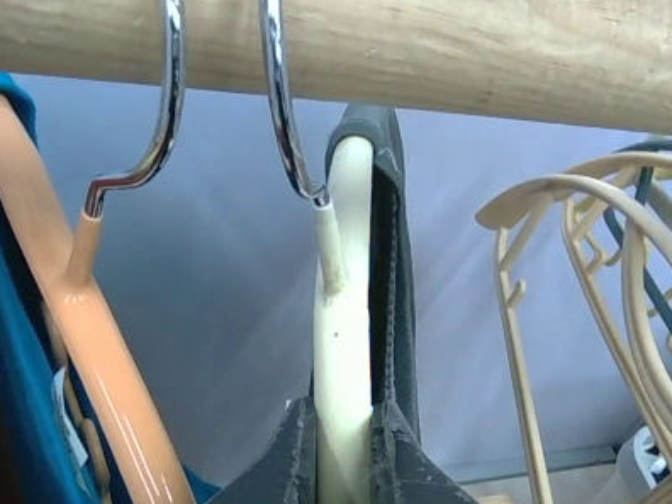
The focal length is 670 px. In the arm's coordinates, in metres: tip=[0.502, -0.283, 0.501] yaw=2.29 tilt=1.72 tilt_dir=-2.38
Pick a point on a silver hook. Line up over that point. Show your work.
Silver hook: pixel (175, 17)
Spot straight below the gripper: (348, 418)
Offset right in the picture ≈ -0.043 m
Offset up in the picture ≈ -0.007 m (as if seen from straight overhead; perspective puts the point's pixel above the landing spot)
Picture right, in the arm's axes = (cos(yaw), sin(yaw)) = (cos(2.29), sin(2.29)) = (-0.659, 0.752)
Picture up, in the arm's axes = (-sin(yaw), cos(yaw)) = (-0.752, -0.659)
Move = offset right · picture right + offset up · picture up = -0.043 · (-0.659, 0.752) + (-0.007) · (-0.752, -0.659) = (0.034, -0.028) m
Target = tip + move = (0.502, -0.283) + (0.034, -0.028) = (0.536, -0.311) m
Distance to move = √(0.034² + (-0.028)²) = 0.044 m
Lined up before the move (within 0.02 m)? 0.044 ≥ 0.02, so no
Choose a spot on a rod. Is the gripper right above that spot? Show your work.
Rod: pixel (406, 17)
Spot straight below the gripper: (348, 418)
Offset right in the picture ≈ -0.013 m (as if seen from straight overhead; perspective puts the point's pixel right of the landing spot)
Offset up in the picture ≈ 0.006 m
Picture right, in the arm's axes = (cos(yaw), sin(yaw)) = (cos(2.29), sin(2.29)) = (-0.659, 0.752)
Picture up, in the arm's axes = (-sin(yaw), cos(yaw)) = (-0.752, -0.659)
Move = offset right · picture right + offset up · picture up = -0.013 · (-0.659, 0.752) + 0.006 · (-0.752, -0.659) = (0.004, -0.014) m
Target = tip + move = (0.502, -0.283) + (0.004, -0.014) = (0.506, -0.297) m
Distance to move = √(0.004² + (-0.014)²) = 0.015 m
Lined up (within 0.02 m)? 0.015 < 0.02, so yes
